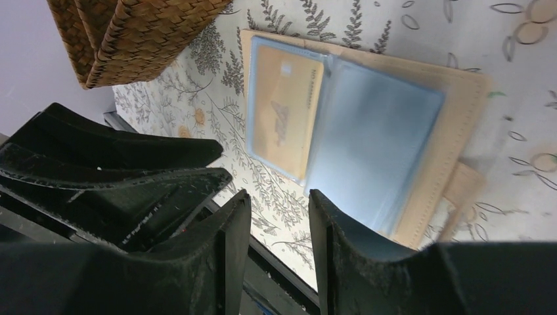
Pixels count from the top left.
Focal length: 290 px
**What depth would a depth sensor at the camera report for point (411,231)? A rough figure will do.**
Approximately 16 centimeters.

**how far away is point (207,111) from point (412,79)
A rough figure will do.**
Approximately 21 centimeters.

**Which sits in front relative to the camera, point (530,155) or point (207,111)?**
Point (530,155).

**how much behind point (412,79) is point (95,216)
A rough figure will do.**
Approximately 3 centimeters.

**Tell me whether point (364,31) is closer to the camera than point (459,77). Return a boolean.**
False

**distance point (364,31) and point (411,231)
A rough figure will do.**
Approximately 12 centimeters.

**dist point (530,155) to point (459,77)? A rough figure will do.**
Approximately 4 centimeters.

